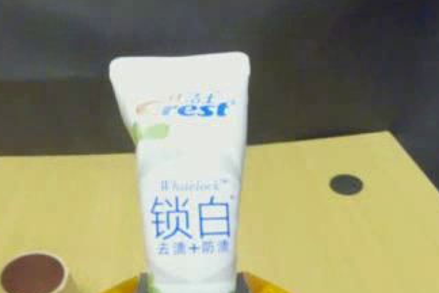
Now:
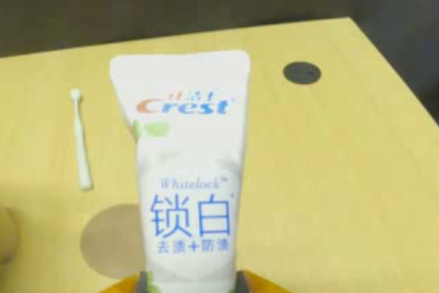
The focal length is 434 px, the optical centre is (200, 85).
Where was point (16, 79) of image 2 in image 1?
[81, 176]
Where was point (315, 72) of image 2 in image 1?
[357, 184]
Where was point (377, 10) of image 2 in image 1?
[414, 124]
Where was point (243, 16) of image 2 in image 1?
[292, 132]
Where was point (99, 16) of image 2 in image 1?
hidden
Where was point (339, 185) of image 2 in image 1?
[380, 284]
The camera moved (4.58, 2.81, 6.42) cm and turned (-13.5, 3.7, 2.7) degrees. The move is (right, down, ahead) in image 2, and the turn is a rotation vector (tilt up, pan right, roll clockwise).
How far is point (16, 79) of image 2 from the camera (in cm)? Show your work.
Same point in image 1: (81, 176)
Lens distortion: too large to triangulate
Depth by eye: about 62.3 cm
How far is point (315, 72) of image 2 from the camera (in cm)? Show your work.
Same point in image 1: (357, 184)
Lens distortion: too large to triangulate
Depth by eye: about 59.4 cm
